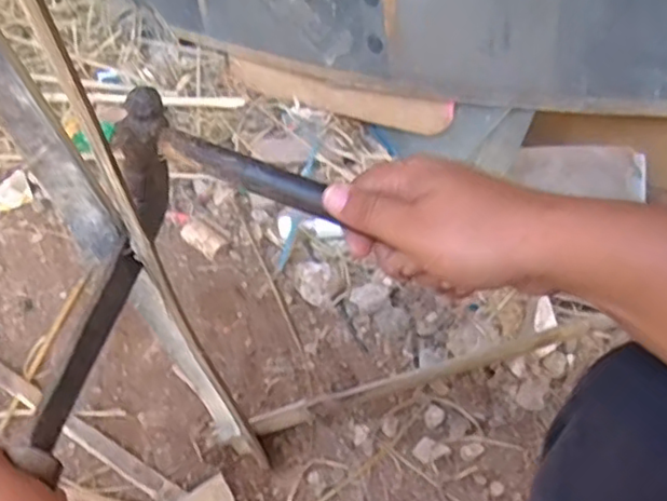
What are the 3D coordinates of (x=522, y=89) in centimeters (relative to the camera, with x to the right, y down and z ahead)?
(22.6, -19.3, 82.5)

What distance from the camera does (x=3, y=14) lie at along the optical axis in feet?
4.371

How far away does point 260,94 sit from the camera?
3.764ft

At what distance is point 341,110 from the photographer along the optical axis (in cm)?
105.8

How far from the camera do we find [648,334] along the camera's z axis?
327 millimetres

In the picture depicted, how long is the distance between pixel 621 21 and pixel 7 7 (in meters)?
1.137

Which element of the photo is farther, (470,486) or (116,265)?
(470,486)

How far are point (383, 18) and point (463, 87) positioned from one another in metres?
0.135

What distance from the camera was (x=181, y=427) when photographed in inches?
33.17

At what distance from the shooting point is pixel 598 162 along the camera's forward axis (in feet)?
2.697

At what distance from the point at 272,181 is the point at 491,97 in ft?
1.778

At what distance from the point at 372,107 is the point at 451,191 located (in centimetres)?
67.7

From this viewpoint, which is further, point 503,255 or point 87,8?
point 87,8

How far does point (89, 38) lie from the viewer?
128.9 cm

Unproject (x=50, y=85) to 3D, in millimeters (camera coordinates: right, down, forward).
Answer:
(-496, -288, 1210)

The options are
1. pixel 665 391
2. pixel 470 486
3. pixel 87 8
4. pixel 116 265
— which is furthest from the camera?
pixel 87 8

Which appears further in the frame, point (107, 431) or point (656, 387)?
point (107, 431)

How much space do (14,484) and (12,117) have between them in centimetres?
17.9

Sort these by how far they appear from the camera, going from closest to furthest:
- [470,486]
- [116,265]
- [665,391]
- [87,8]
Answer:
[665,391] < [116,265] < [470,486] < [87,8]

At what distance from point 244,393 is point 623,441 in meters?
0.590

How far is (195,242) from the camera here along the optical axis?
100.6 cm

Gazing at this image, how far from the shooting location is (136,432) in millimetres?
833

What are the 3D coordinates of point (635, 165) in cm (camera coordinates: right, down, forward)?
(35.9, -10.1, 82.4)
